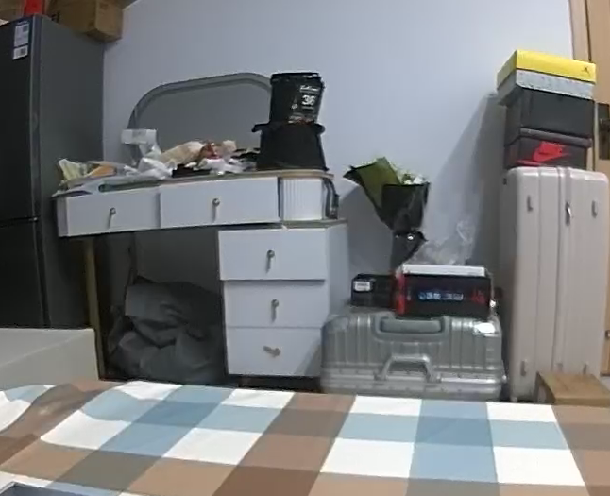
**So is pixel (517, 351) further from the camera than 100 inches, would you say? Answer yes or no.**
No

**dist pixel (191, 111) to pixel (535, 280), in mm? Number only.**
1405

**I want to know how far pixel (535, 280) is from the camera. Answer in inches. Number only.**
61

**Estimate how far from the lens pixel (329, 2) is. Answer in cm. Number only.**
212

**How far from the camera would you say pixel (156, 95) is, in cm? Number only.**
224

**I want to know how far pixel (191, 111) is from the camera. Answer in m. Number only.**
2.20

